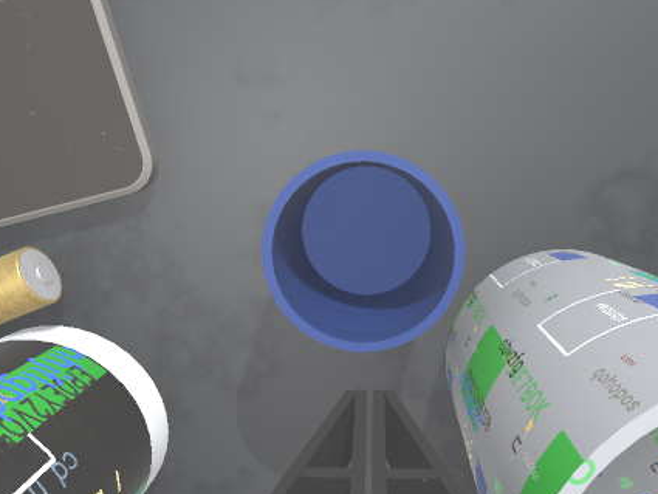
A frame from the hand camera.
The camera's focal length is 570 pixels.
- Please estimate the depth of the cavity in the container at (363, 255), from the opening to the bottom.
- approximately 0.044 m
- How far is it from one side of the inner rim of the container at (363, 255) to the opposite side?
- approximately 0.043 m
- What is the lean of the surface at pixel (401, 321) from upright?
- approximately 1 deg
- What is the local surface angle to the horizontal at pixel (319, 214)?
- approximately 0 deg
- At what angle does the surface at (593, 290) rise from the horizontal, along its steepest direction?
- approximately 89 deg
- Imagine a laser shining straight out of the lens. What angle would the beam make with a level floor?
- approximately 80 deg
